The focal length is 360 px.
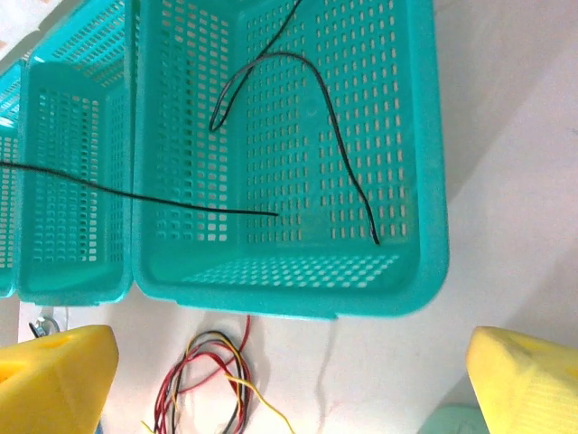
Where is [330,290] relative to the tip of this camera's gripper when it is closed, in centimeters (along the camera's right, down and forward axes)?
(2.5, 1.0, 11.7)

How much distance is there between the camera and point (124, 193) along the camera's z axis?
0.327 meters

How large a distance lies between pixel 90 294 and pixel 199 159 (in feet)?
0.565

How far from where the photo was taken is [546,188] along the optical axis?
236mm

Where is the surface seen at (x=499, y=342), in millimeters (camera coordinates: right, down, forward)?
(49, 29, 81)

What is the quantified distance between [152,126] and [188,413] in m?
0.323

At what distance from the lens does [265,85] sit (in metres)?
0.379

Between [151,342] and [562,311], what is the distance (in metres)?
0.433

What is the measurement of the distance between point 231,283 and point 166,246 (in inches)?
3.79

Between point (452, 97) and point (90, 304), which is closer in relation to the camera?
point (452, 97)

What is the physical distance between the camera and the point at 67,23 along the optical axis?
0.430 metres

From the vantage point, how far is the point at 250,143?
0.384 m

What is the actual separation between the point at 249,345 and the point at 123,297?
0.133 meters

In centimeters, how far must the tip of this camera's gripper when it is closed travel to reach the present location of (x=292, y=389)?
27.2

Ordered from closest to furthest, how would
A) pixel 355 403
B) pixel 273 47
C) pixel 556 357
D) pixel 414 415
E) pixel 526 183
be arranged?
pixel 556 357 < pixel 526 183 < pixel 414 415 < pixel 355 403 < pixel 273 47

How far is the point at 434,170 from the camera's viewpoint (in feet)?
0.583

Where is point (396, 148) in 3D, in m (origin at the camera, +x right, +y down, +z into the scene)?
(0.090, -0.056, 0.292)

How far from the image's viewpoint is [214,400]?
38.7 cm

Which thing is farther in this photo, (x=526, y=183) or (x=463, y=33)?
(x=463, y=33)

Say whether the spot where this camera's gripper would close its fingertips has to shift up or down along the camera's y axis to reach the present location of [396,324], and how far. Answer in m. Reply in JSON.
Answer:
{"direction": "down", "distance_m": 0.052}

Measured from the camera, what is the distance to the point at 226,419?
0.376 metres

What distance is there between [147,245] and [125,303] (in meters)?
0.227

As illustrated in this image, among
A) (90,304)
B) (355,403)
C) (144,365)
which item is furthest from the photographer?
(144,365)

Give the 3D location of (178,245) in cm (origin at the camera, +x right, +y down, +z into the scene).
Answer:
(-10.3, 2.7, 33.6)

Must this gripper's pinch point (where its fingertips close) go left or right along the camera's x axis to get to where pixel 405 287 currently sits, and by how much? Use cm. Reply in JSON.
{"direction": "right", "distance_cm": 6.0}

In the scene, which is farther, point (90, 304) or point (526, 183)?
point (90, 304)

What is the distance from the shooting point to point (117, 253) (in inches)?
20.03
